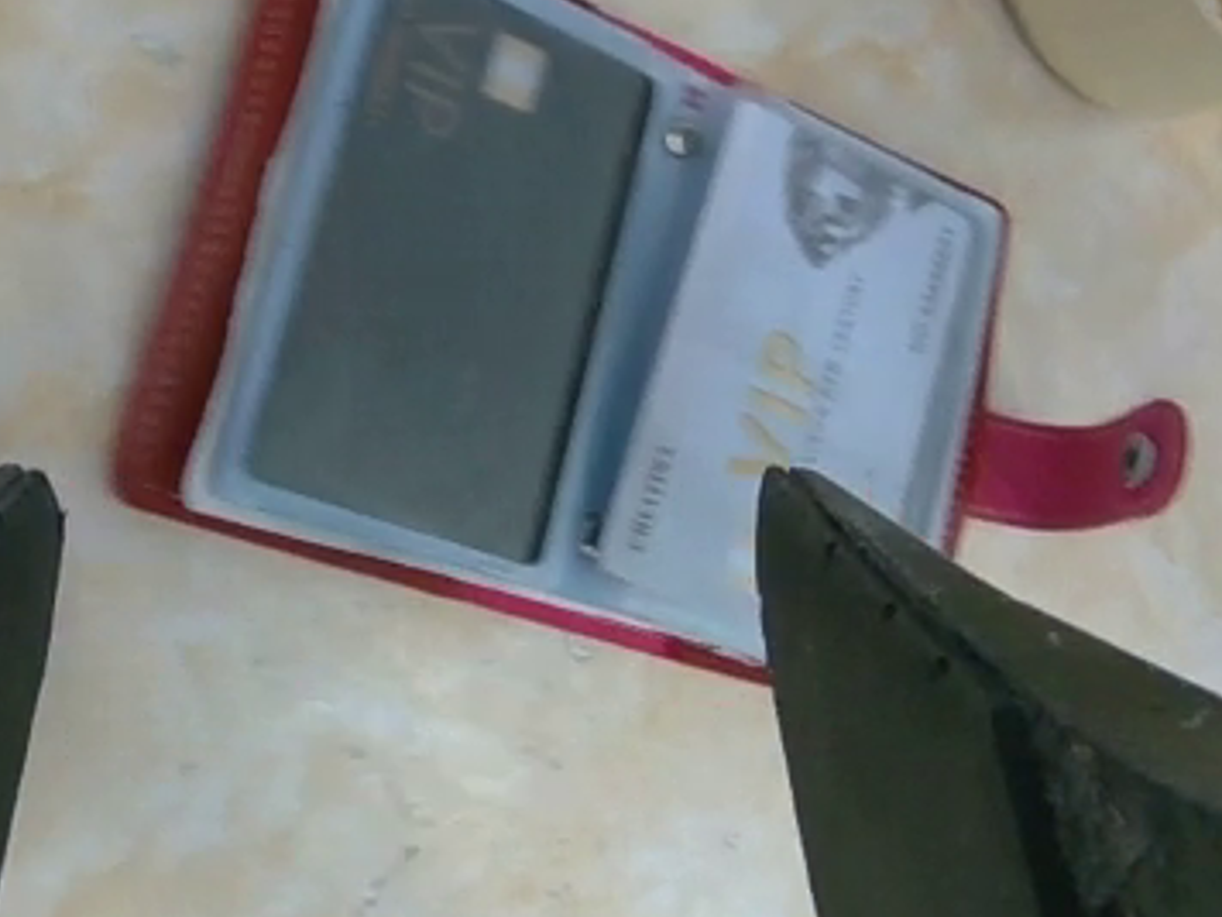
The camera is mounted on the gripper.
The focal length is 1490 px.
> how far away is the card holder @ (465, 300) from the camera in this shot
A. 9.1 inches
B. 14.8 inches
A.
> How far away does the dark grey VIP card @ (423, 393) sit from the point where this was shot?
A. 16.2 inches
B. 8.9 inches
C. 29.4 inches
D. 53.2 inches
B.
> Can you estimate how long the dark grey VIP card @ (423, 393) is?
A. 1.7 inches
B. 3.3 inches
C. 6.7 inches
B.
